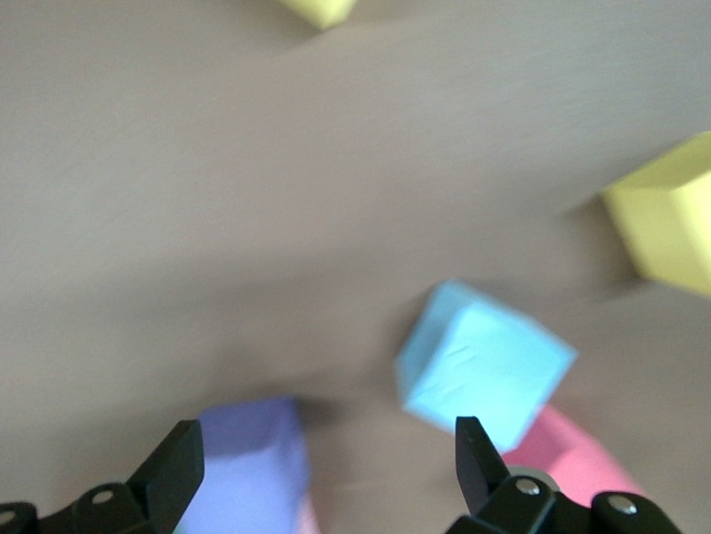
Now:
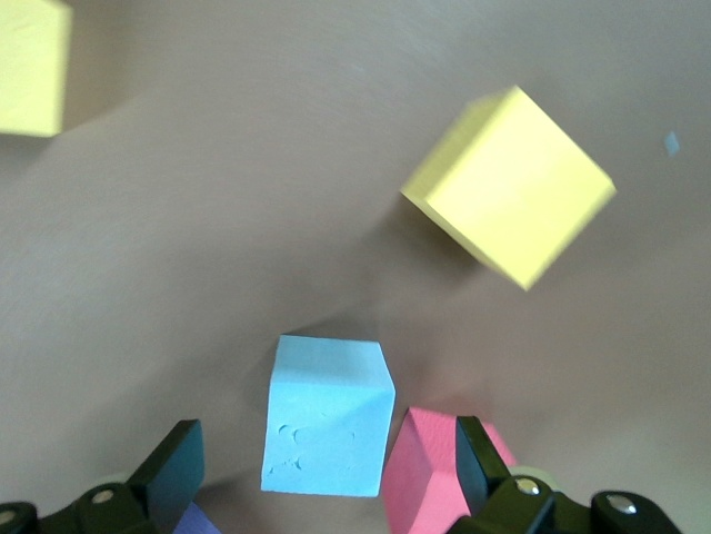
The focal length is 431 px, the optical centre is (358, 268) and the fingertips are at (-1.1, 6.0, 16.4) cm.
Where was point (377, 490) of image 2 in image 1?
[515, 444]
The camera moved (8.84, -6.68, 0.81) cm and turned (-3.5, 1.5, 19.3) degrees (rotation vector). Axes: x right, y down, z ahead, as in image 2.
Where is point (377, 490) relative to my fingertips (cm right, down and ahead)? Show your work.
In image 1: (515, 444)
Lens distortion: small
Corrected for the turn = (515, 444) rotated by (3.5, -1.5, -19.3) degrees = (543, 355)
Shift in x = 543 - 377 = 166 px
Pixels from centre = 543 - 358 = 185 px
Depth = (focal length * move right - pixels from centre * move ahead) / shift = (431 * 8.84 - 185 * 0.81) / 166 = (3810.04 - 149.85) / 166 = 3660.19 / 166 = 22.0 cm
Right of the camera = (x - centre x) * depth / focal length = (377 - 358) * 22.0 / 431 = 1.0 cm
Down from the camera = (y - centre y) * depth / focal length = (490 - 268) * 22.0 / 431 = 11.3 cm
From the fingertips = (right, down, depth) - fingertips = (1.0, 11.3, 22.0) - (-1.1, 6.0, 16.4) = (2.1, 5.3, 5.6) cm
Between the fingers? no
